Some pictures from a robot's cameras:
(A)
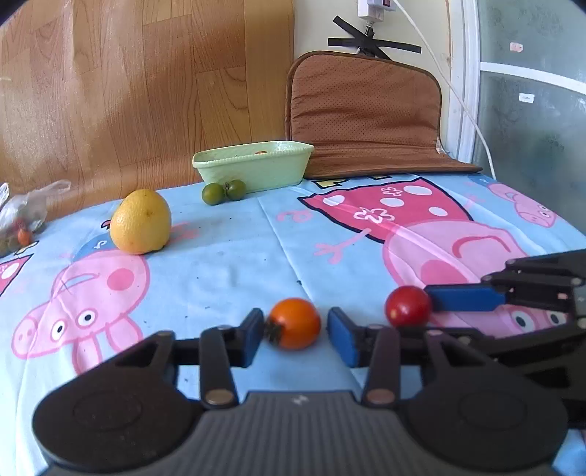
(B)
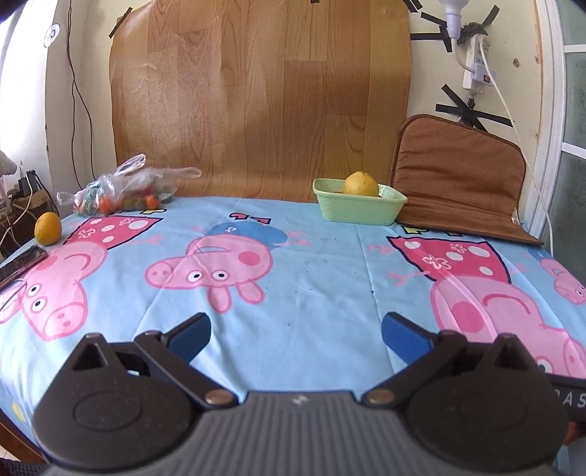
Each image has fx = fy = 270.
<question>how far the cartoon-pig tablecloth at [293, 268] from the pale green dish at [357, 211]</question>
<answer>roughly 19.0 cm</answer>
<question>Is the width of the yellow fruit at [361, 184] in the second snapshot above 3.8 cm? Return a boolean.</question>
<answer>true</answer>
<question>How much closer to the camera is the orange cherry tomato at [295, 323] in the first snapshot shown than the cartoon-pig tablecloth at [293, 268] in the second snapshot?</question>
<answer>19.2 cm</answer>
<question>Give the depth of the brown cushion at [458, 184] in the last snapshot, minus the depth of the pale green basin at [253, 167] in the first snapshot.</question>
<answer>21.4 cm</answer>
